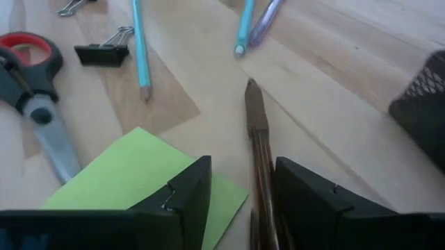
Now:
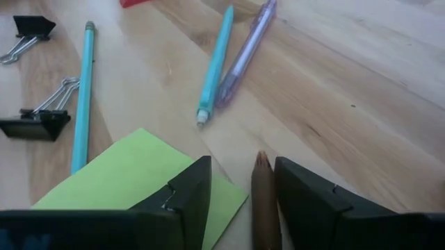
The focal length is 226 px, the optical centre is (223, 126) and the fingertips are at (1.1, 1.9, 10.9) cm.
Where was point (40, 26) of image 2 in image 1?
out of view
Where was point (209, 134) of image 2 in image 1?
[245, 64]
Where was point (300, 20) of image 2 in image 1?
out of view
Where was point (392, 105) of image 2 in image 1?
[388, 49]
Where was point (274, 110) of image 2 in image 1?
[294, 50]
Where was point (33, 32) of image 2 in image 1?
out of view
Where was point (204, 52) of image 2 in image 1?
[233, 11]
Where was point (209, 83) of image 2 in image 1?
[244, 25]
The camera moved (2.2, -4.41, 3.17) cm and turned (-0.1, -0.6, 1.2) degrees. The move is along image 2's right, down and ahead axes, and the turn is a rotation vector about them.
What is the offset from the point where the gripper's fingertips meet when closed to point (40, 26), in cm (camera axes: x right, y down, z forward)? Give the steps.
Match in image 1: out of view, so can't triangulate
Depth: about 17.5 cm
Right of the camera: about -14.3 cm
Down from the camera: about -7.9 cm
From the fingertips = (right, down, depth) - fingertips = (-14.3, -7.9, 17.5) - (1.1, 1.9, 10.9) = (-15.4, -9.8, 6.6) cm
Would the fingertips close on that exact spot? no
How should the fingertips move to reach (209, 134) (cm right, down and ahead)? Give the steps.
Match in image 1: (245, 64)
Lens distortion: small
With the camera's turn undone = (245, 64) rotated by (0.1, 0.6, -1.2) degrees = (246, 63)
Parallax in y = 63 - 134 = -71 px
Pixels from centre = 63 - 126 = -63 px
Depth = (focal length * move down - pixels from centre * move ahead) / parallax = (226 * (-4.41) - (-63) * 3.17) / (-71) = (-996.66 - (-199.71)) / (-71) = -796.95 / (-71) = 11.2 cm
Right of the camera = (x - centre x) * depth / focal length = (209 - 223) * 11.2 / 226 = -0.7 cm
Down from the camera = (y - centre y) * depth / focal length = (134 - 126) * 11.2 / 226 = 0.4 cm
From the fingertips = (right, down, depth) - fingertips = (-0.7, 0.4, 11.2) - (1.1, 1.9, 10.9) = (-1.8, -1.5, 0.3) cm
Would the fingertips close on that exact spot? maybe
